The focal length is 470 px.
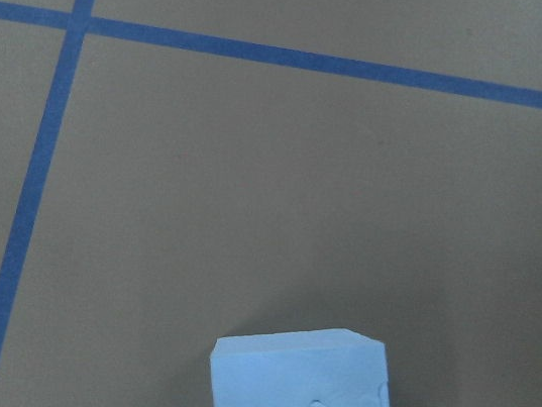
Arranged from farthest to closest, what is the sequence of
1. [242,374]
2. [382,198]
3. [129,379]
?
[382,198] > [129,379] > [242,374]

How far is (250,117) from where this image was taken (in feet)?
0.785

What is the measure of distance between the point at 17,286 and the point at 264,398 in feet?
0.445

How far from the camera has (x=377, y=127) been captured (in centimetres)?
24.2

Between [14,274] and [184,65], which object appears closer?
[14,274]

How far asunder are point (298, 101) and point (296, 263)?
0.272 ft

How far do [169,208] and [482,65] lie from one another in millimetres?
181

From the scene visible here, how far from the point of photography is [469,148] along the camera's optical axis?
0.796 ft

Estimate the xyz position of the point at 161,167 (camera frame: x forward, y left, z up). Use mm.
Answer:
(232, 55, 18)

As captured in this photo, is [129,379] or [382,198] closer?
[129,379]

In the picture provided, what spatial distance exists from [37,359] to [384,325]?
0.162 metres

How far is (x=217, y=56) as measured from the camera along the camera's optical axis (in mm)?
245

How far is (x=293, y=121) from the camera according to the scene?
240mm

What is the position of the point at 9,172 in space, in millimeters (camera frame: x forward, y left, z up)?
(227, 130, 16)

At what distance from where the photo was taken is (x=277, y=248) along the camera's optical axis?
22.8cm

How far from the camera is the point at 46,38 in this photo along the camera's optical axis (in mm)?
241

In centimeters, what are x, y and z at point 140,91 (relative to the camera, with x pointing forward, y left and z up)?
(23.9, 6.7, 5.8)

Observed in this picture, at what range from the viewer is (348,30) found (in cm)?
25.1

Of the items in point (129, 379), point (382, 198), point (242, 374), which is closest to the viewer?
point (242, 374)

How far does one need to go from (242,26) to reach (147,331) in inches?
6.41

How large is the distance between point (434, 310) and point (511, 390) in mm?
49

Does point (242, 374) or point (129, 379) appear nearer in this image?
point (242, 374)

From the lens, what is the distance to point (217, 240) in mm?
227
